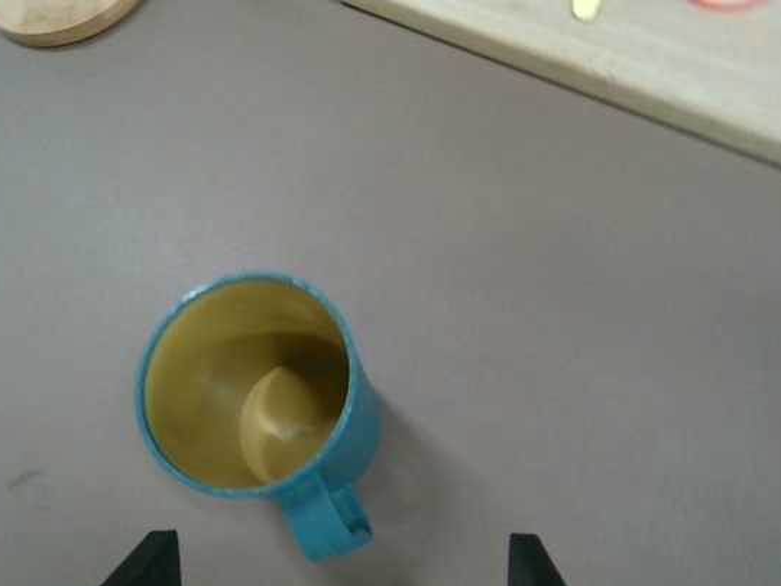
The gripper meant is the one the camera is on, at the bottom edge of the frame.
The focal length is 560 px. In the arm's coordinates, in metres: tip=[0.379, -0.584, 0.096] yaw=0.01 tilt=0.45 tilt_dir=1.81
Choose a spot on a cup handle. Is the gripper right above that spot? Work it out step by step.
Cup handle: pixel (327, 521)
Spot straight below the gripper: (384, 562)
Offset right in the image ≈ -0.011 m
Offset up in the image ≈ 0.014 m
Image right, in the arm's axes = (cos(yaw), sin(yaw)) = (cos(0.01), sin(0.01)) = (1.000, 0.010)
Image up, in the arm's axes = (-sin(yaw), cos(yaw)) = (-0.010, 1.000)
Move = offset right × image right + offset up × image up = -0.011 × (1.000, 0.010) + 0.014 × (-0.010, 1.000) = (-0.011, 0.014) m
New position = tip + move = (0.379, -0.584) + (-0.011, 0.014) = (0.368, -0.570) m
Distance to move = √((-0.011)² + 0.014²) = 0.018 m
Lined up (within 0.02 m)? 0.018 < 0.02, so yes
